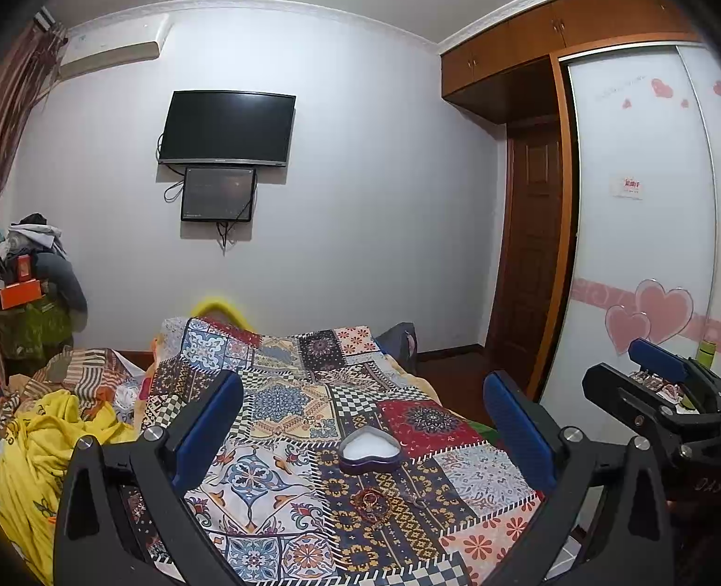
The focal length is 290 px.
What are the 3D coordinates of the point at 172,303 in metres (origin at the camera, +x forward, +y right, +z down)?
(1.384, -1.073, 0.062)

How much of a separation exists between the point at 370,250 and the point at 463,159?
1054 millimetres

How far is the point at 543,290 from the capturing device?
1.752 meters

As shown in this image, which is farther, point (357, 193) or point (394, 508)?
point (357, 193)

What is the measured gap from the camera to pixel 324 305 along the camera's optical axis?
1.754 meters

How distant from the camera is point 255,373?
740 millimetres

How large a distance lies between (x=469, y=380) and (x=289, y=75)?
2.393 meters

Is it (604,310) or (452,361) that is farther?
(452,361)

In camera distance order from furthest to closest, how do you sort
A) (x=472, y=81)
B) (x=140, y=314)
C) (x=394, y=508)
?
1. (x=472, y=81)
2. (x=140, y=314)
3. (x=394, y=508)

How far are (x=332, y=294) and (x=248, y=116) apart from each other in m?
1.171

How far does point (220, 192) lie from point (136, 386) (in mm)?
1056

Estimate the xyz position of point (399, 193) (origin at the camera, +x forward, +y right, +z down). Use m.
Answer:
(1.788, 0.257, -0.652)

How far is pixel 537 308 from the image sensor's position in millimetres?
1807

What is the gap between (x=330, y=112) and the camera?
149.2 centimetres

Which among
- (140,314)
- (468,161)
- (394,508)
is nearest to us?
(394,508)

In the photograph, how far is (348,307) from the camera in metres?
1.817

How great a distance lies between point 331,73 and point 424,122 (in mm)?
730

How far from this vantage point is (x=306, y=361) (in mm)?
940

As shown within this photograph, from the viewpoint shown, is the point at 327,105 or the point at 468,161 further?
the point at 468,161

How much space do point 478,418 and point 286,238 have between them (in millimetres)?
1548

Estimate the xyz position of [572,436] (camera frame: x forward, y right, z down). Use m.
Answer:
(0.061, 0.064, 0.044)

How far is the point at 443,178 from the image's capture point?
189.5 cm

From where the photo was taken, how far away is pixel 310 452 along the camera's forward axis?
43.4 centimetres
